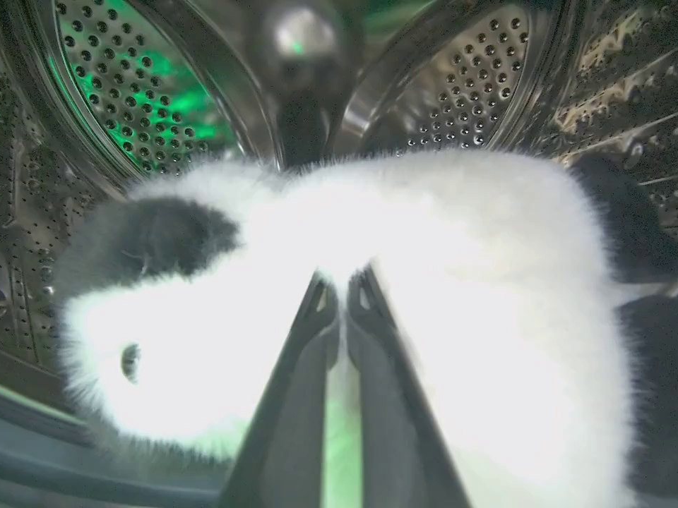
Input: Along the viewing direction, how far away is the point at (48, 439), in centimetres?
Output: 13.6 centimetres
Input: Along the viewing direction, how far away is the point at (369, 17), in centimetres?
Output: 33.4 centimetres
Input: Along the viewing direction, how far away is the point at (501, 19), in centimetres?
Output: 35.3 centimetres
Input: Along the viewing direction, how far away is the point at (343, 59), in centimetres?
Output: 35.8 centimetres
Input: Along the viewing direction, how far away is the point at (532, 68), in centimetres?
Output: 36.6 centimetres
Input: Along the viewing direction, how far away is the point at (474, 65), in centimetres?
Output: 38.0 centimetres
